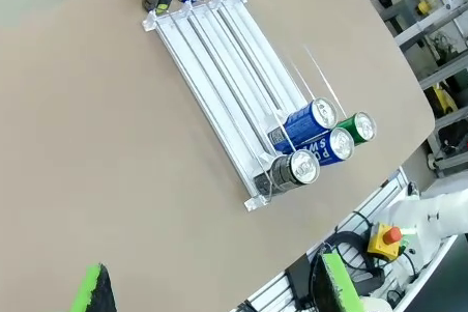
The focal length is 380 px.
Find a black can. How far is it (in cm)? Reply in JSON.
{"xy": [296, 169], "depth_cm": 52.7}
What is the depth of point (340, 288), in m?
0.115
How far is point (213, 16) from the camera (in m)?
0.690
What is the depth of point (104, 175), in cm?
55.6
